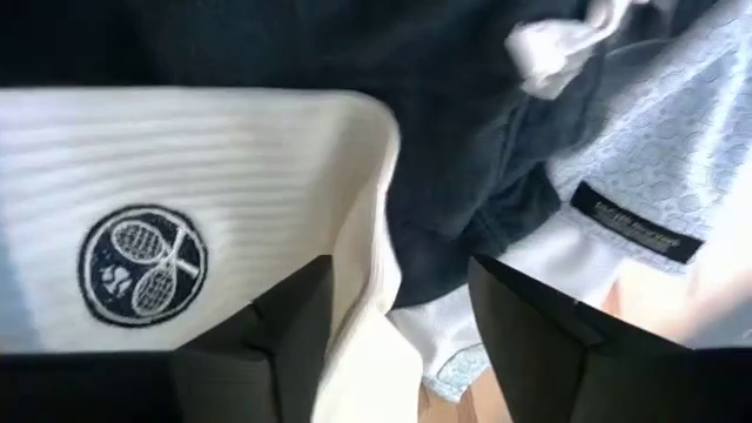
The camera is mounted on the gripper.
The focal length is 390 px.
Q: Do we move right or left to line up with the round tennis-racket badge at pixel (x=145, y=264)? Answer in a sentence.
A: Aligning the TCP with the round tennis-racket badge at pixel (x=145, y=264) requires a shift to the left.
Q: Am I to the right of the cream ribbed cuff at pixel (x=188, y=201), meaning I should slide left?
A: yes
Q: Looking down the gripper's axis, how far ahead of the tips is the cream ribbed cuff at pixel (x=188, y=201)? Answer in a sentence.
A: Along the tool axis, the cream ribbed cuff at pixel (x=188, y=201) sits beyond the tool tip by 1.4 centimeters.
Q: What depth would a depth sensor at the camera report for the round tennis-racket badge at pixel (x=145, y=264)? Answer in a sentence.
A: Seen from the camera, the round tennis-racket badge at pixel (x=145, y=264) lies at a depth of 11.6 centimeters.
